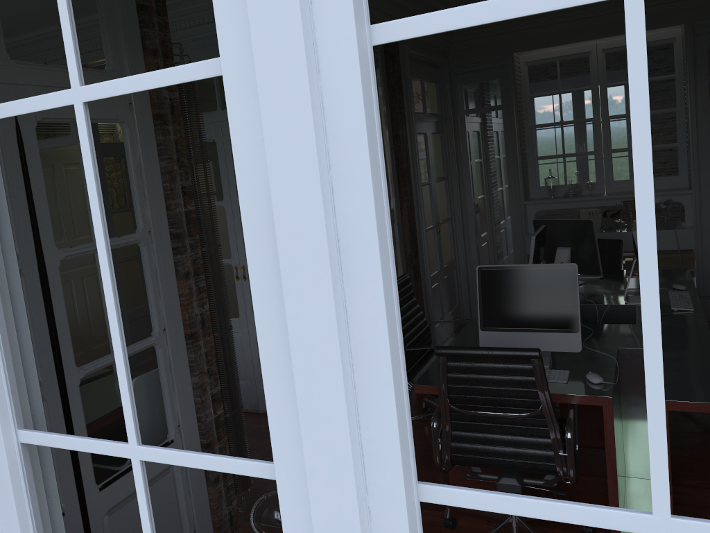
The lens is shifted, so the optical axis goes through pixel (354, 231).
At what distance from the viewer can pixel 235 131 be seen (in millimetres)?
757

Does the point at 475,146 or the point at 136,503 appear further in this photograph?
the point at 475,146

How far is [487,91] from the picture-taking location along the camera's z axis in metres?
6.17

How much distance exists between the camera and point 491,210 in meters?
7.78

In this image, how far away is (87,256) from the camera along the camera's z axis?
2268 millimetres

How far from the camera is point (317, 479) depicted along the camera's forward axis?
0.77m

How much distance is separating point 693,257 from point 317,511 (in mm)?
5727

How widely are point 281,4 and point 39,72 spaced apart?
1743 mm

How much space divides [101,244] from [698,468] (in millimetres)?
3439

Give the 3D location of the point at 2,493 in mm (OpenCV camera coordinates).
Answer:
(-618, 458, 1076)

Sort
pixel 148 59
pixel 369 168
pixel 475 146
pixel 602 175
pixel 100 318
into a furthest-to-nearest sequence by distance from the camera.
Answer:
pixel 475 146 > pixel 602 175 > pixel 148 59 > pixel 100 318 > pixel 369 168

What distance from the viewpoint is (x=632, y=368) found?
3.07m

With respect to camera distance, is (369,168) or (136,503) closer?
(369,168)

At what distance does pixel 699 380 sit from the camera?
2590 millimetres

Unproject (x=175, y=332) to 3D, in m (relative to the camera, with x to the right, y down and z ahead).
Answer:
(-0.77, 0.43, 2.62)

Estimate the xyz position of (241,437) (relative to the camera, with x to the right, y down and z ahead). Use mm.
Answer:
(-545, 987, 2952)

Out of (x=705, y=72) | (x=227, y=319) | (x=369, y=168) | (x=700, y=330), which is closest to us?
(x=369, y=168)

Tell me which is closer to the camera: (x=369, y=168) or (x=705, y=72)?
(x=369, y=168)

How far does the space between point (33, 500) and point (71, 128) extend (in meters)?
1.49

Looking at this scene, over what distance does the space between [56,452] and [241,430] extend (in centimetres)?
100

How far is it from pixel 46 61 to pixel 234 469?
4971 mm

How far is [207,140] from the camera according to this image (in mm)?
4455

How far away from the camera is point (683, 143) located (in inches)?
227
